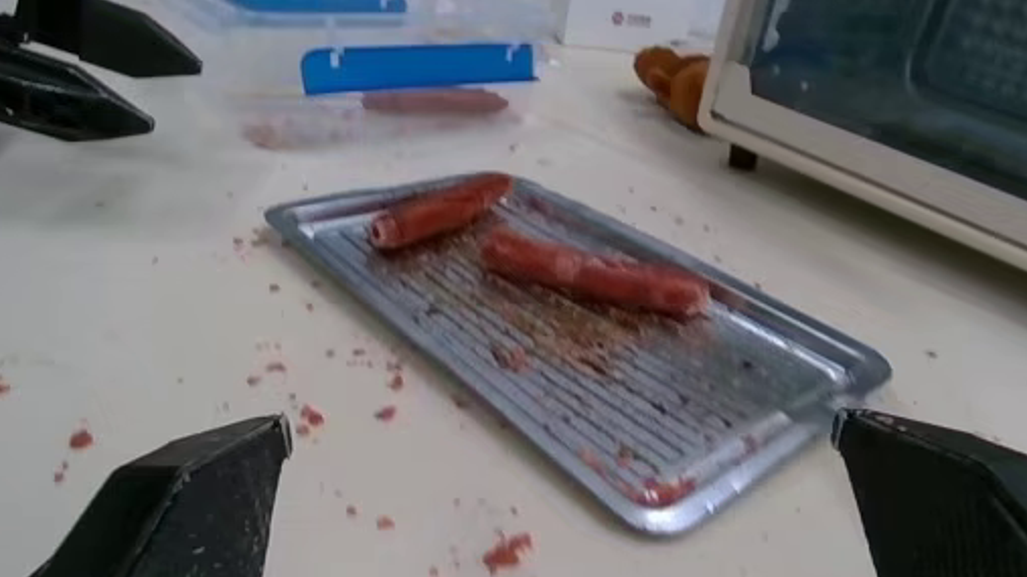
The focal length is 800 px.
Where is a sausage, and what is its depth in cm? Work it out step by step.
Location: (669, 290)
Edges: (482, 248), (707, 301)
Span in the image = √((707 − 482)² + (301 − 248)²) = 231 px
Physical span ≈ 9.5 cm
Distance from the camera = focal length × physical span / span in the image = 800 × 9.5 / 231 = 32.9 cm
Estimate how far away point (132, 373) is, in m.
0.260
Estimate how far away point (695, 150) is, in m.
0.555
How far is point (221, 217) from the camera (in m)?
0.362
